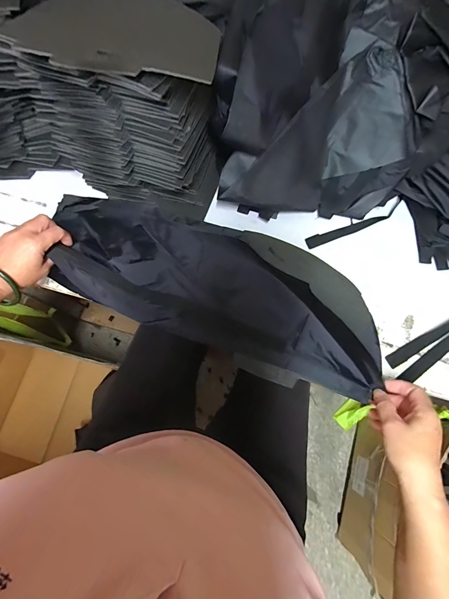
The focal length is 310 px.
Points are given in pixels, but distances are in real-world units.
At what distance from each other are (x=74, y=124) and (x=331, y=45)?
40.4 cm

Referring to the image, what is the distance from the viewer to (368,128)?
0.49m

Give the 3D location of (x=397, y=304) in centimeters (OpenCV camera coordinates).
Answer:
(28.0, 0.9, 49.2)

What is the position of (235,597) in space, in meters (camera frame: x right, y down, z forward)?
(0.007, 0.189, 0.194)

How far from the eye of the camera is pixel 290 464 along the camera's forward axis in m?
0.52

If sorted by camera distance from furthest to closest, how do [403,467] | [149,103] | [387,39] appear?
1. [387,39]
2. [149,103]
3. [403,467]

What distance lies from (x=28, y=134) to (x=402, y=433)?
28.50 inches

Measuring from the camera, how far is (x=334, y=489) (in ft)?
3.52

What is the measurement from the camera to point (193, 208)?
538 mm

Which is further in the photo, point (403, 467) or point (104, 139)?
point (104, 139)

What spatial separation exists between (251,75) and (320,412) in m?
1.07

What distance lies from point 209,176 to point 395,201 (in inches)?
13.00

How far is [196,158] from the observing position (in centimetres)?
49.5

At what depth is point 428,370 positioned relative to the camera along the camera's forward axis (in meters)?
0.46

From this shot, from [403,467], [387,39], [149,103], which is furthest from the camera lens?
[387,39]

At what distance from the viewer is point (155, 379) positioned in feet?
1.92

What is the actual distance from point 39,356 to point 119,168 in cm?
92.6

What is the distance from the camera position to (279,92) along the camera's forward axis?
45.9 centimetres

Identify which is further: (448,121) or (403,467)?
(448,121)

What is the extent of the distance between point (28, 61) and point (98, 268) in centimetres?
25.9

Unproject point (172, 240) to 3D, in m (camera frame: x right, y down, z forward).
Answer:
(-0.088, -0.100, 0.520)

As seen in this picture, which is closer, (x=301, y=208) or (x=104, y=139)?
(x=104, y=139)

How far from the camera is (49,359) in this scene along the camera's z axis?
1.12 metres
